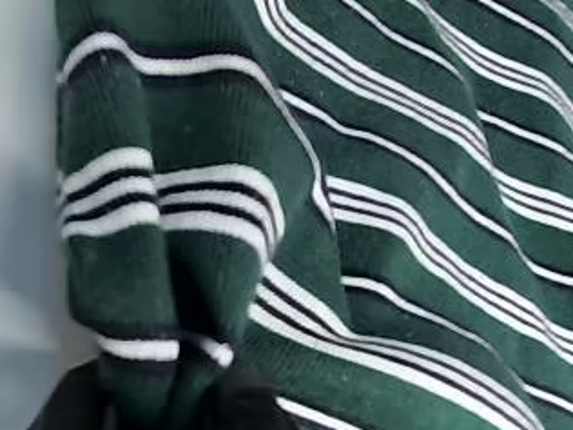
Q: What's the camera depth reading for the fabric at 165,352?
A: About 7.1cm.
Q: What's the camera depth reading for point 307,273?
A: About 12.2cm.
Q: What's the camera depth reading for point 566,285?
A: About 20.3cm.
Q: What's the camera depth reading for point 396,160?
A: About 16.4cm.
Q: What's the camera depth reading for point 445,26?
A: About 21.1cm.
Q: What's the camera depth reading for point 113,222?
A: About 7.5cm.
